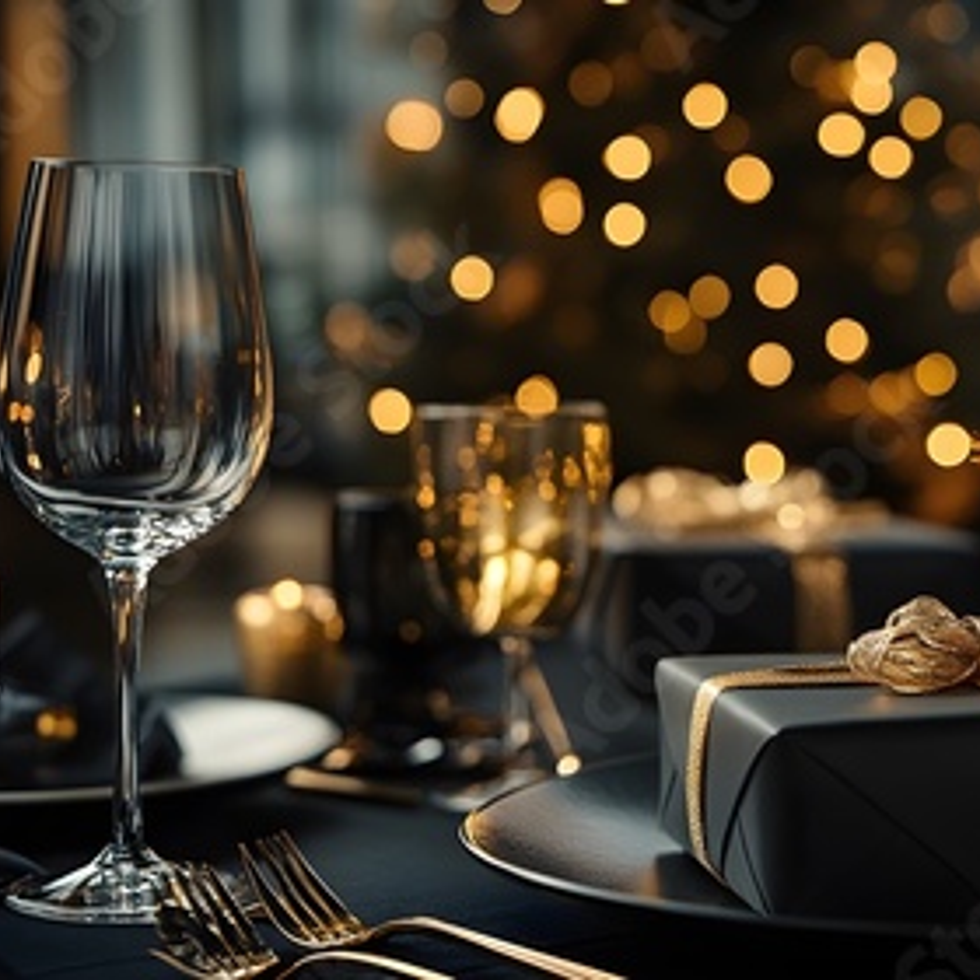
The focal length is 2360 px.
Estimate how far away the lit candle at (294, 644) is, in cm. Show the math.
Endpoints: (287, 578), (287, 701)
Actual size ≈ 7.4 cm
Size in pixels = 701 - 578 = 123 px
Depth = focal length × actual size / size in pixels = 2360 × 7.4 / 123 = 142.0 cm
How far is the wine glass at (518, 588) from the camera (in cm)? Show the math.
Endpoints: (510, 406), (510, 756)
Actual size ≈ 17.7 cm
Size in pixels = 756 - 406 = 350 px
Depth = focal length × actual size / size in pixels = 2360 × 17.7 / 350 = 119.3 cm
